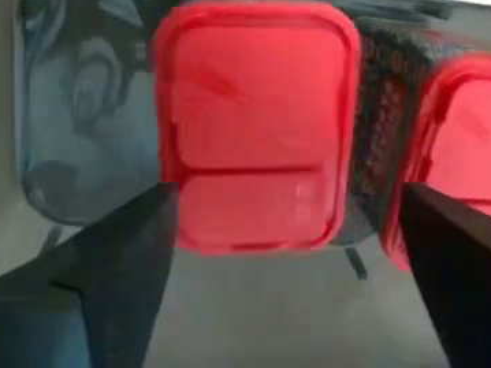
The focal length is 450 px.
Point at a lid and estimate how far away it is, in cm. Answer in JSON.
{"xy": [259, 59], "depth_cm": 10.1}
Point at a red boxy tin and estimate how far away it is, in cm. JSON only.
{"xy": [473, 119], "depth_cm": 11.6}
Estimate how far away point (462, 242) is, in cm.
7.9
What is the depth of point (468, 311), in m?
0.078
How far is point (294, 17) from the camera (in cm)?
9.9
